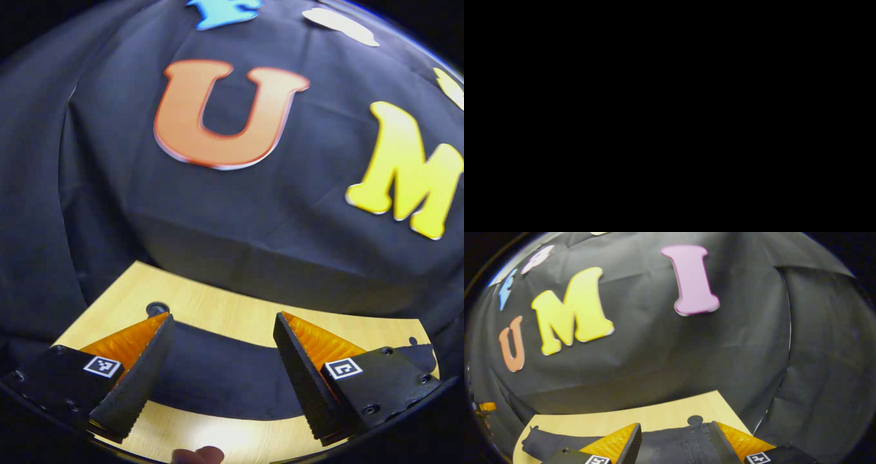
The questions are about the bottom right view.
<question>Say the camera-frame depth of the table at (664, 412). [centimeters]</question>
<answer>Its depth is about 48.5 cm.</answer>
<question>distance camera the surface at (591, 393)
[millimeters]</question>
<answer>Depth: 509 mm.</answer>
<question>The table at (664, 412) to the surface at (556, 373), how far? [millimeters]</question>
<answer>They're about 498 mm apart.</answer>
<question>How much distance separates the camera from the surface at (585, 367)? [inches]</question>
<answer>18.7 in from the camera.</answer>
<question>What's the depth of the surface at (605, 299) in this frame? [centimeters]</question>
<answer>43.5 cm, roughly.</answer>
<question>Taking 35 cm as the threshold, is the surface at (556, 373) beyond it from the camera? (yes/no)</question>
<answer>Yes.</answer>
